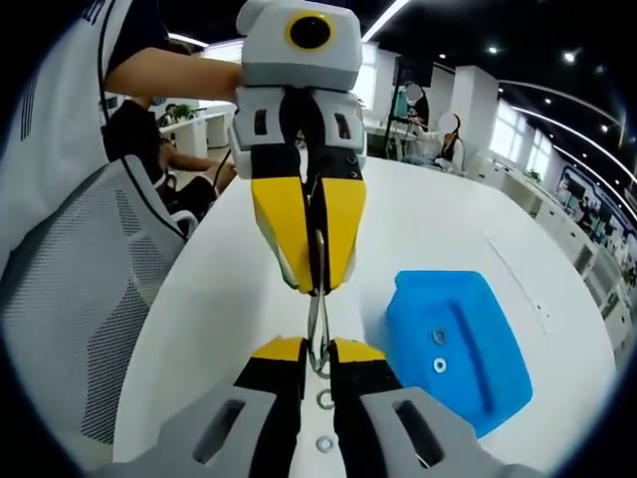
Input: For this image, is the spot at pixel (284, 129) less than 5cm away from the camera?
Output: No.
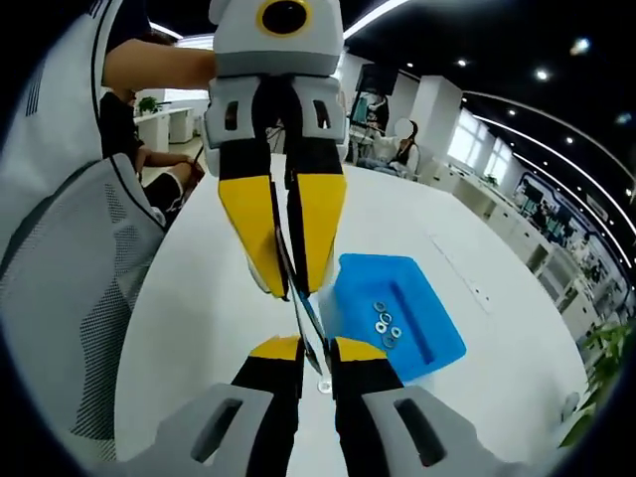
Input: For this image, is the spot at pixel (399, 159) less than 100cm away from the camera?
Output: No.
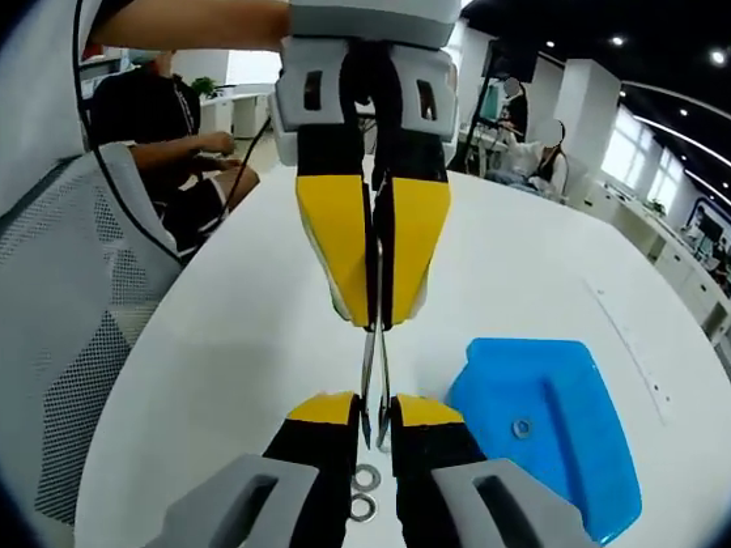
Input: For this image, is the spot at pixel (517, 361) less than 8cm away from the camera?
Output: No.
